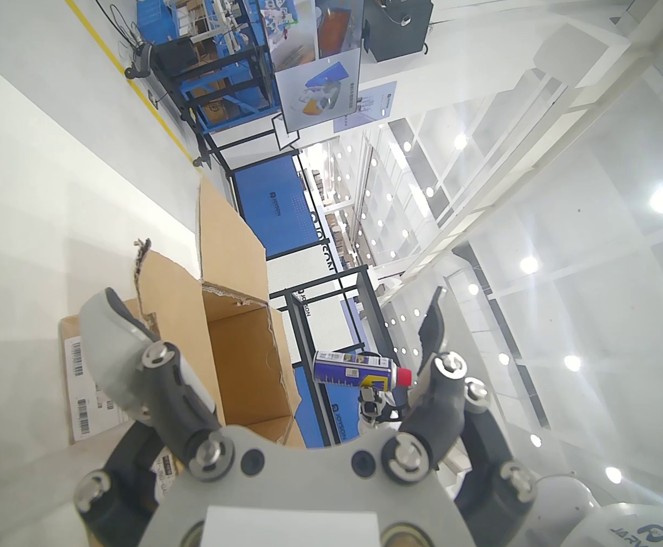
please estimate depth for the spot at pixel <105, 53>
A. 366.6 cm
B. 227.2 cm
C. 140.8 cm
C
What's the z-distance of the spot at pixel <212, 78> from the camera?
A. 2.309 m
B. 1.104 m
A
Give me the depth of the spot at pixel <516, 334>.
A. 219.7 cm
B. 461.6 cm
B
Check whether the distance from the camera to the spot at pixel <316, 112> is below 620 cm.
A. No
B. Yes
B
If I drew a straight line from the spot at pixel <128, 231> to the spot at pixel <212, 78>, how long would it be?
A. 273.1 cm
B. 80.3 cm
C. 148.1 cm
A
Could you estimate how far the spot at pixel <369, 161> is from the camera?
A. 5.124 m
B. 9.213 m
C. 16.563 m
A
